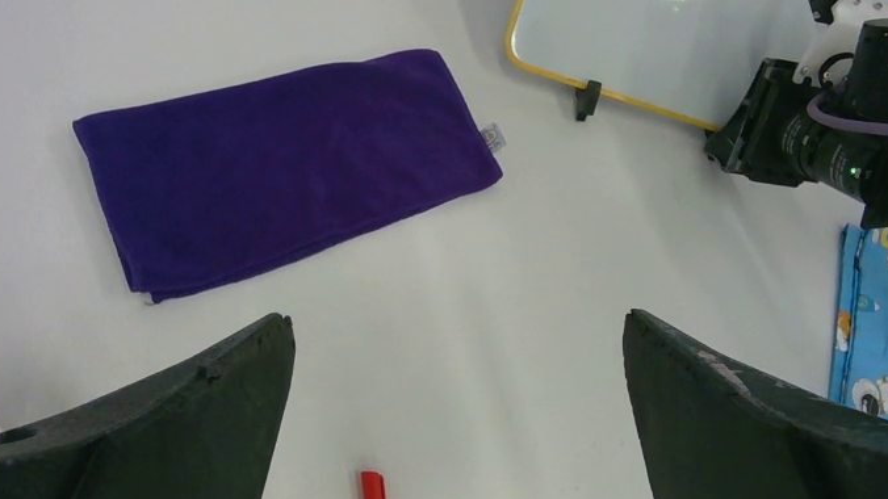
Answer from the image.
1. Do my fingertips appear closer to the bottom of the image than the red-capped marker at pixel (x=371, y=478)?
No
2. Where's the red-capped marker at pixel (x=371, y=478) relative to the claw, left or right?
Left!
